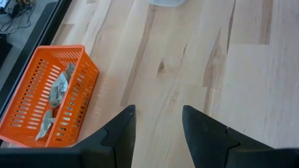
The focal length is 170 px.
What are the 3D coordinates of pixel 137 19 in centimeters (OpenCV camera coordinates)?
(-2.1, -11.5, 29.9)

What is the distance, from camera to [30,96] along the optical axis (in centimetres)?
27.4

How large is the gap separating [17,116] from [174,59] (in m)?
0.259

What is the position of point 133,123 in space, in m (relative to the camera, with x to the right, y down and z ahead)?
(-0.008, 0.021, 0.091)

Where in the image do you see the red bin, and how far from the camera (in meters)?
[47,102], 0.296 meters

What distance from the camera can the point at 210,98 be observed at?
0.206 m

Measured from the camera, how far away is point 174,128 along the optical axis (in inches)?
8.22

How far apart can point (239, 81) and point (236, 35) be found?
0.210 ft

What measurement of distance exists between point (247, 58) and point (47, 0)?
267.0 cm

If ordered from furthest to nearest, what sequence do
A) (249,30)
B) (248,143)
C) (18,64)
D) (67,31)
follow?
(18,64)
(67,31)
(249,30)
(248,143)

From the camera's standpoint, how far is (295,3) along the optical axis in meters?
0.211

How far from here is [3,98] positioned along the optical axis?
1.769m

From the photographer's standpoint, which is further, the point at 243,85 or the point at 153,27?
the point at 153,27

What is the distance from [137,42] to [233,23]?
14.3 centimetres

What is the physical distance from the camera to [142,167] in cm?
20.5

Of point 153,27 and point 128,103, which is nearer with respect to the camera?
point 128,103

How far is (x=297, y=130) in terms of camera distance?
0.548 feet

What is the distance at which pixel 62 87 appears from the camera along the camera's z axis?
0.890 ft
